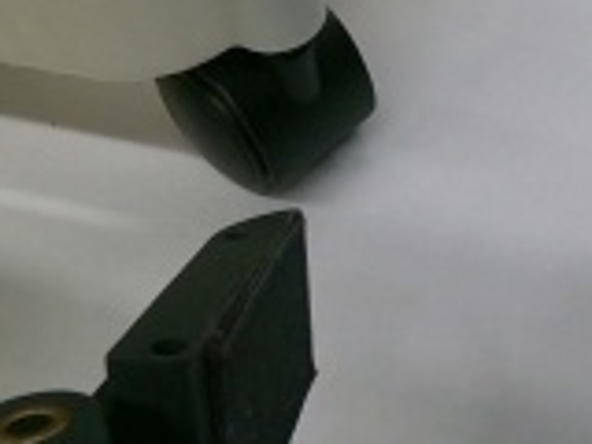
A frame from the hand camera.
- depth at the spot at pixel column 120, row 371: 7.5cm
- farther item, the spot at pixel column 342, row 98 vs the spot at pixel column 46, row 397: the spot at pixel column 342, row 98
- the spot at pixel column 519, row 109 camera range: 16.8cm
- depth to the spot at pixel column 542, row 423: 13.1cm
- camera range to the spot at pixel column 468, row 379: 13.9cm
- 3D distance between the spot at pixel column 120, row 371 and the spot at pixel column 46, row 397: 0.7cm
